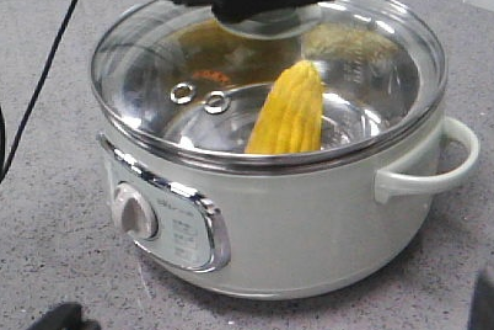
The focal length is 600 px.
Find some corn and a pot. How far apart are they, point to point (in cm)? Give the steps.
Corn: pixel (289, 118), depth ≈ 43.5 cm
Pot: pixel (297, 225), depth ≈ 35.7 cm
Offset in the image plane ≈ 7.0 cm
Depth offset = 43.5 - 35.7 = 7.8 cm
Total distance = √(offset in the image plane² + depth offset²) = √(7.0² + 7.8²) = 10.5 cm
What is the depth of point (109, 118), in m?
0.379
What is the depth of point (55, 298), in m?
0.442
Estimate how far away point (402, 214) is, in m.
0.391
